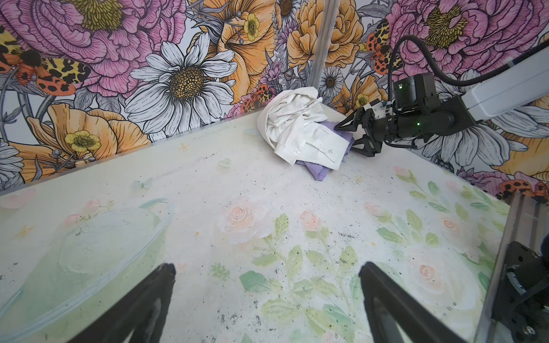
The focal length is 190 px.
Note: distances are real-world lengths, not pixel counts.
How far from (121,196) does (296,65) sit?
729 mm

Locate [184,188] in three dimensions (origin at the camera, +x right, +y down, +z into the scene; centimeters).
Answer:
(-19.2, 5.0, 44.6)

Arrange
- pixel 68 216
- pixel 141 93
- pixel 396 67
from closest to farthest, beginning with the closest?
pixel 68 216 → pixel 141 93 → pixel 396 67

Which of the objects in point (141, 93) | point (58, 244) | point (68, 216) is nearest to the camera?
point (58, 244)

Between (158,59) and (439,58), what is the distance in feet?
2.529

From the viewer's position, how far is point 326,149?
515 millimetres

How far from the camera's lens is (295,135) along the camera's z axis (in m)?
0.502

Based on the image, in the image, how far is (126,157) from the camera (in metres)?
0.505

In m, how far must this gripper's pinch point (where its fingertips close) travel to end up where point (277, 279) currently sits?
0.266

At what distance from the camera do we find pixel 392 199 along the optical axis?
18.58 inches

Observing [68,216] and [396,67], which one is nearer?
[68,216]

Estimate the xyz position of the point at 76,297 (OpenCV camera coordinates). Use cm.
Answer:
(-28.5, 18.5, 28.8)

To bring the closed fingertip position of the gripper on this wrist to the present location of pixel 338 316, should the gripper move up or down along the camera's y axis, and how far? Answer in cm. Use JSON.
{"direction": "down", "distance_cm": 16.7}

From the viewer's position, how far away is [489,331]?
30.0cm

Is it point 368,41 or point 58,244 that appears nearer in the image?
point 58,244

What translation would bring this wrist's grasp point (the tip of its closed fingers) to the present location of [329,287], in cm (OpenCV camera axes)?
(10.5, 14.1, 23.1)

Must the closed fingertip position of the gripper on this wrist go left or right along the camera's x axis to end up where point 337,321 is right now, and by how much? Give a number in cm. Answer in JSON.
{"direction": "right", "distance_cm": 10.6}

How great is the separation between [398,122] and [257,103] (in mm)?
489

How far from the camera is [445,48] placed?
1.764 feet

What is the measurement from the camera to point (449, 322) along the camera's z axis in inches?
11.96

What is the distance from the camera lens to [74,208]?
0.390 meters

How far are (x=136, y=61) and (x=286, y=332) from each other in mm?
597

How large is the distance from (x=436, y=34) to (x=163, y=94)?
2.550 ft

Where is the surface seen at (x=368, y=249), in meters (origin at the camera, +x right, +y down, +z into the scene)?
(0.197, 0.153, 0.377)

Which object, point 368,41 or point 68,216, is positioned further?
point 368,41

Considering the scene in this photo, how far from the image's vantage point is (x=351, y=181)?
1.663 feet

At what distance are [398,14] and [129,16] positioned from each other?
0.729 meters
